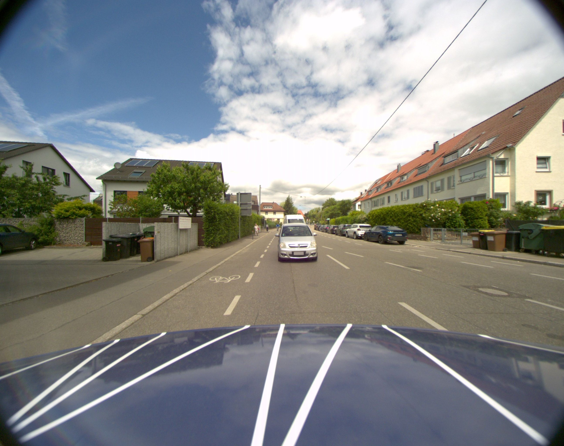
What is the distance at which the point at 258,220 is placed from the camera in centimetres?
3398

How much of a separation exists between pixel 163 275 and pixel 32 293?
9.16ft

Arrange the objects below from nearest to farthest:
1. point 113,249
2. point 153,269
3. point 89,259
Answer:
point 153,269 → point 113,249 → point 89,259

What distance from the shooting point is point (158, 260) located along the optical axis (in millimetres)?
8422

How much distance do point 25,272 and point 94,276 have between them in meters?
3.05

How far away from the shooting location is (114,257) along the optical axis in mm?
8167

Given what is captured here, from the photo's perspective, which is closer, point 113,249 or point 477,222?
point 113,249

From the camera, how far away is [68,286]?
532cm

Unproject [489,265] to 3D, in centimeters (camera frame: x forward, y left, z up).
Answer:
(806, -840, -164)

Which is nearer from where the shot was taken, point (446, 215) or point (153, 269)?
point (153, 269)

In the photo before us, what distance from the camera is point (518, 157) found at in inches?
641

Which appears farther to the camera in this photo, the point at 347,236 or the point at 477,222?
the point at 347,236

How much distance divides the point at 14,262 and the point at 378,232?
20.9 m

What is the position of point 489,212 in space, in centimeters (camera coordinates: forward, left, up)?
(1576, -1644, 105)

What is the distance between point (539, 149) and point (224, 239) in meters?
26.3

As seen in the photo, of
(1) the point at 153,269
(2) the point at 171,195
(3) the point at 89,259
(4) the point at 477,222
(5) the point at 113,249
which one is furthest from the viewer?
(4) the point at 477,222

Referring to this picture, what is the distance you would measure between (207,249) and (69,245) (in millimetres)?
9086

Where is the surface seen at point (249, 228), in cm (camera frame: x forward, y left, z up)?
(2366, 406, -37)

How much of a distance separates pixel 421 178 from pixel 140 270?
110 ft

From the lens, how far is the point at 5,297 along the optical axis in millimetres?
4578

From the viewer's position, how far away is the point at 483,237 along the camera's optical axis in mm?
10988

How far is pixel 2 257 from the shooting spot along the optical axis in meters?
9.94

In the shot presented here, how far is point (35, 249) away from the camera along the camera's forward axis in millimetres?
11868
